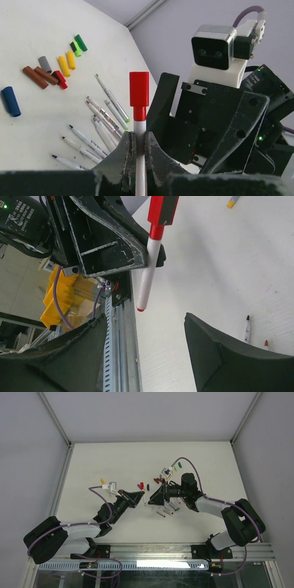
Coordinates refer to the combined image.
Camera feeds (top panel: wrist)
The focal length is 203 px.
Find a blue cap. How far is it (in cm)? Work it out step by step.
Pixel: (11, 101)
Edge pixels: (5, 87), (15, 116)
Size in the image = √((15 - 5)² + (116 - 87)²) = 31 px
Physical size ≈ 4.1 cm
Depth = focal length · physical size / size in the image = 203 · 4.1 / 31 = 26.8 cm
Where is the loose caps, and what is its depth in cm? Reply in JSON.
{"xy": [45, 75], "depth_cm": 33.2}
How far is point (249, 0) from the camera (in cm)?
67.2
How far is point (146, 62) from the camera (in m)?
0.856
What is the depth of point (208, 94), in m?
0.218
